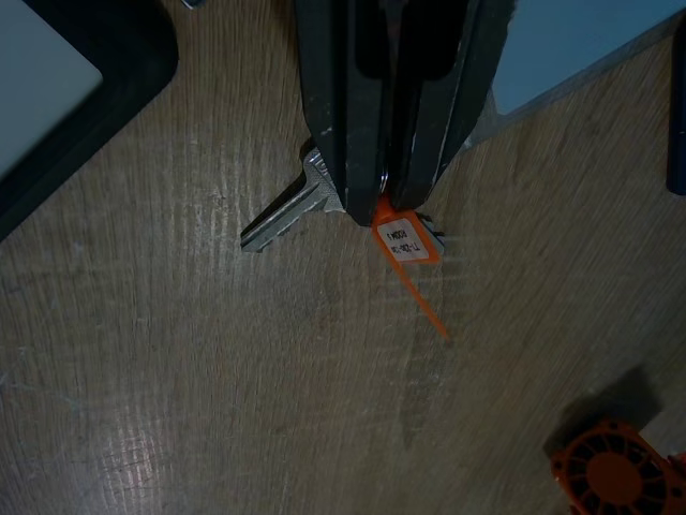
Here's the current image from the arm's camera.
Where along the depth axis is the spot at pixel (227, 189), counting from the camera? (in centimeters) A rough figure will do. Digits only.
12
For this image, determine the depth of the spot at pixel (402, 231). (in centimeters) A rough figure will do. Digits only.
11
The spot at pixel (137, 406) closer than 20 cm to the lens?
Yep.
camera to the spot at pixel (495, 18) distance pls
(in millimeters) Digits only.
67
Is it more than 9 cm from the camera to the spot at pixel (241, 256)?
Yep.
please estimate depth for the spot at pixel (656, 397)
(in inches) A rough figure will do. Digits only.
11
